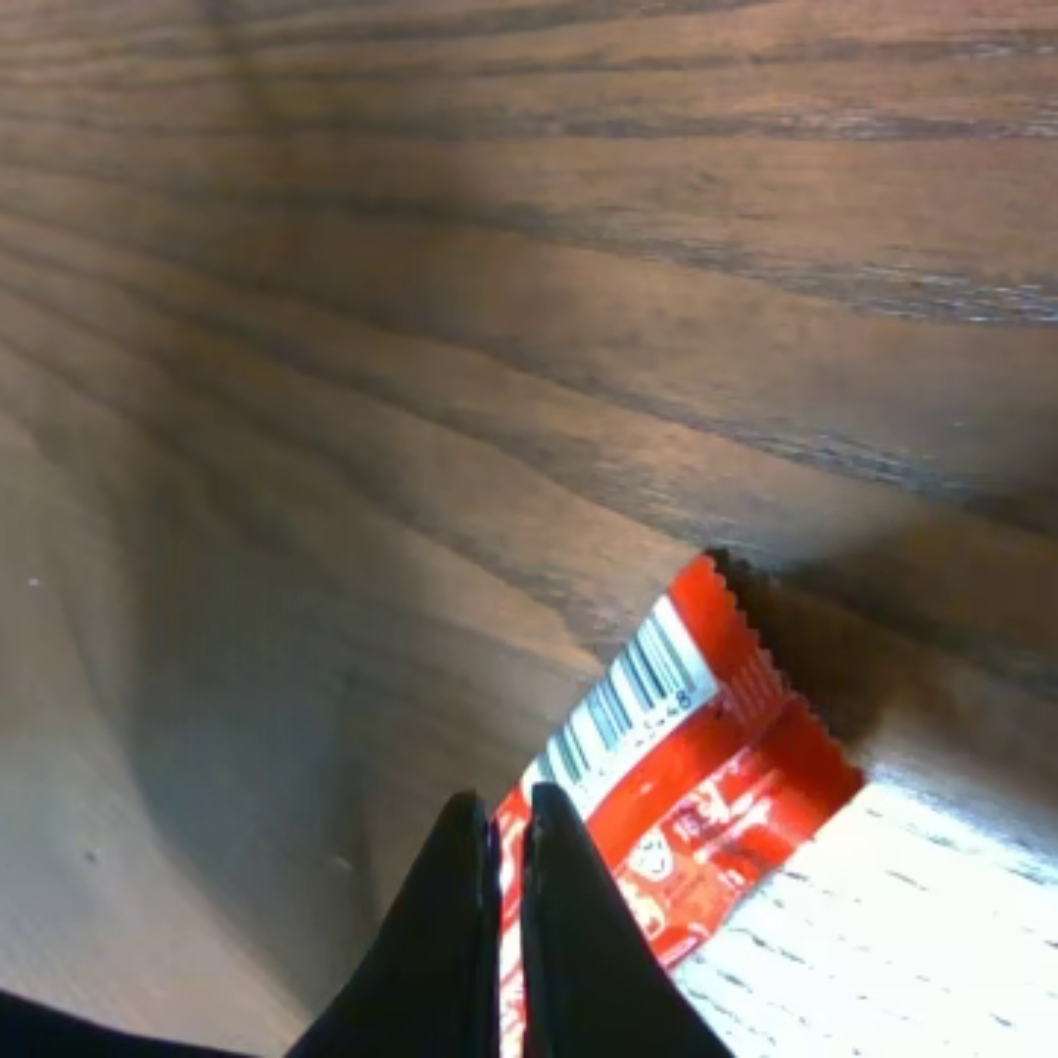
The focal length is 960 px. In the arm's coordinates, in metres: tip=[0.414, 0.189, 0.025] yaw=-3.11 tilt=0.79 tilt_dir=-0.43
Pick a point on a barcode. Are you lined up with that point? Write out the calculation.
Barcode: pixel (653, 689)
Going straight down, the gripper lands at: (634, 801)
Error right in the image ≈ 0.000 m
Error up in the image ≈ 0.013 m
Image right, in the arm's axes = (cos(yaw), sin(yaw)) = (cos(-3.11), sin(-3.11)) = (-1.000, -0.032)
Image up, in the arm's axes = (-sin(yaw), cos(yaw)) = (0.032, -1.000)
Move = error right × image right + error up × image up = 0.000 × (-1.000, -0.032) + 0.013 × (0.032, -1.000) = (0.000, -0.013) m
Target = tip + move = (0.414, 0.189) + (0.000, -0.013) = (0.414, 0.176) m
Distance to move = √(0.000² + (-0.013)²) = 0.013 m
Lined up (within 0.02 m)? 0.013 < 0.02, so yes
